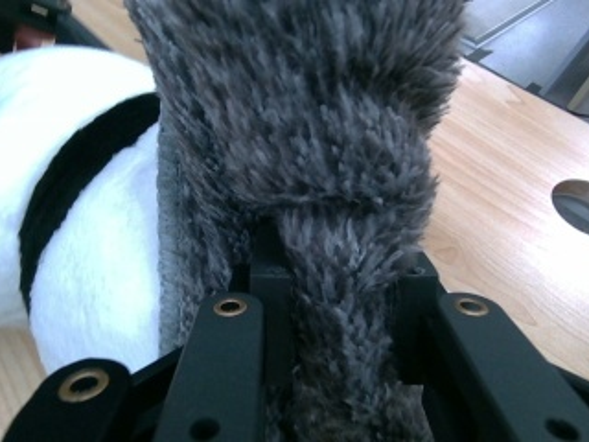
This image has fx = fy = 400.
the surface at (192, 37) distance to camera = 2.7 in
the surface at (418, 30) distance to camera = 2.6 in
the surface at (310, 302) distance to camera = 3.1 in
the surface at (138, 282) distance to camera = 4.7 in
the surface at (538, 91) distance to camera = 56.3 in
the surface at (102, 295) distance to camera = 5.0 in
